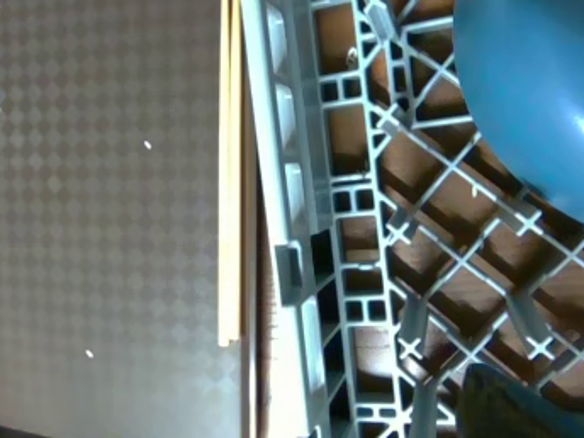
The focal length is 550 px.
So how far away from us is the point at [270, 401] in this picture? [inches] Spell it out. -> Fifteen inches.
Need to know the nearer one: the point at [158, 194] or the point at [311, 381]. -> The point at [311, 381].
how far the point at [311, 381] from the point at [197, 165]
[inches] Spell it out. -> Seven inches.
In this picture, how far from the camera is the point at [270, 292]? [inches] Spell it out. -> Fifteen inches.
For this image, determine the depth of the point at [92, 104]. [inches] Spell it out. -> Fifteen inches.
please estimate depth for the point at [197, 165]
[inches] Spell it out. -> Fifteen inches.
